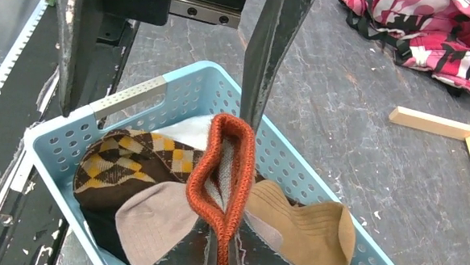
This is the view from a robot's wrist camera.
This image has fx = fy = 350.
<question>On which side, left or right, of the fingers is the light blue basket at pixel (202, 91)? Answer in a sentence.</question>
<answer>To bring the tool in line with the light blue basket at pixel (202, 91), nudge it left.</answer>
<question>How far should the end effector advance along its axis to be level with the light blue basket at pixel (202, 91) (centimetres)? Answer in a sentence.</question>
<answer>In the pointing direction, the distance still to close between the jaws and the light blue basket at pixel (202, 91) is 24.2cm.</answer>
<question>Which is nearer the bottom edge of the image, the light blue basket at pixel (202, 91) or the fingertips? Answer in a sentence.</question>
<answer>The fingertips are closer to the bottom edge than the light blue basket at pixel (202, 91).</answer>
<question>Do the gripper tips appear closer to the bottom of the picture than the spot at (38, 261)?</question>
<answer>No.</answer>
